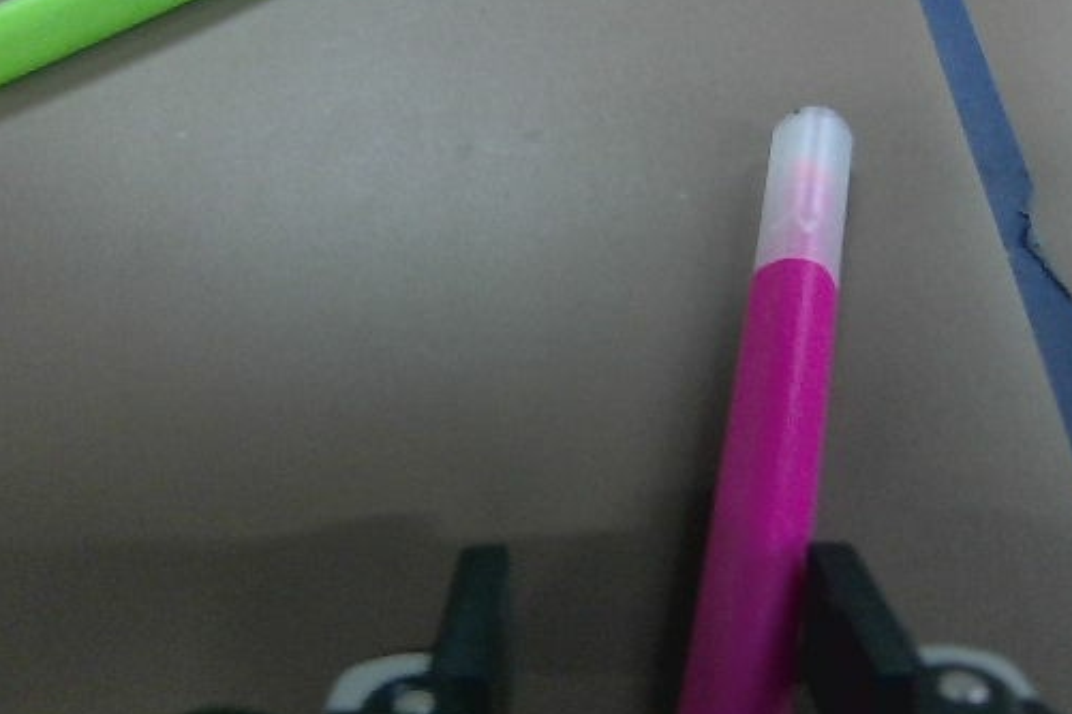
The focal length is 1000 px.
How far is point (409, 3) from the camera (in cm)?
23.0
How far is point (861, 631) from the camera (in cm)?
12.7
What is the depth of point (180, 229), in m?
0.20
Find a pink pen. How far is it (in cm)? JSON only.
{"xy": [741, 661], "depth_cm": 14.3}
